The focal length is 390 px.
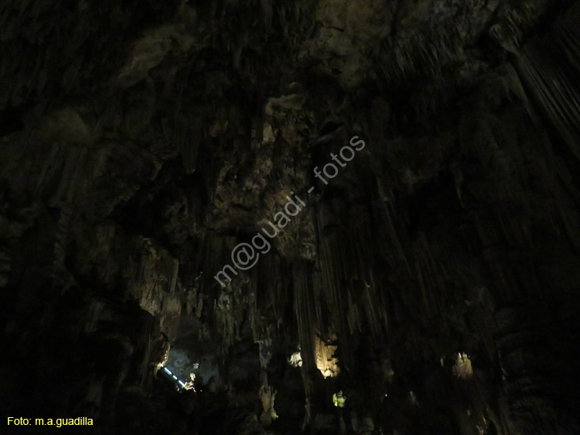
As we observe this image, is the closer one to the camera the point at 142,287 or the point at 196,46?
the point at 196,46

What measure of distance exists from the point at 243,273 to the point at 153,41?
727cm

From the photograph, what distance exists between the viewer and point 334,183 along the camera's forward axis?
943 centimetres

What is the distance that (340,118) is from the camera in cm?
875

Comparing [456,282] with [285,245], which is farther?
[285,245]

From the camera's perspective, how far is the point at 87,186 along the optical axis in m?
7.19

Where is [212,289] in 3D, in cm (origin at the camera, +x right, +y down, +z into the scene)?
(-234, 216, 1184)

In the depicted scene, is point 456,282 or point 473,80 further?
point 456,282

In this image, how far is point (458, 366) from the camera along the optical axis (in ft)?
39.0

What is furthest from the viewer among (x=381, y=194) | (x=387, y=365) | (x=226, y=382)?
(x=226, y=382)

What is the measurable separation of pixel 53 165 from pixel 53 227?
109 centimetres

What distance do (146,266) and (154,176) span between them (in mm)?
2327

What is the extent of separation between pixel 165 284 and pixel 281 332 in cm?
515

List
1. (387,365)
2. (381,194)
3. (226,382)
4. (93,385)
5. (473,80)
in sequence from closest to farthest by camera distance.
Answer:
(93,385), (473,80), (381,194), (387,365), (226,382)

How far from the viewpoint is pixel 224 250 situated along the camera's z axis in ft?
38.0

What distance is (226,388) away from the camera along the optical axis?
13.2 meters

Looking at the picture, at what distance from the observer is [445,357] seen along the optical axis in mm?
11594

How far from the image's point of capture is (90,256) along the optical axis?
741 cm

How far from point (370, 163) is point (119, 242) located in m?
5.75

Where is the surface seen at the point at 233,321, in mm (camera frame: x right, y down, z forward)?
(-1991, 3644, 13758)

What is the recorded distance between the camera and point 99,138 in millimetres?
7039

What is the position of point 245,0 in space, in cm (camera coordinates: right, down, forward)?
(-74, -363, 658)

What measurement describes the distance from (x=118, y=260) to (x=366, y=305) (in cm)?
596
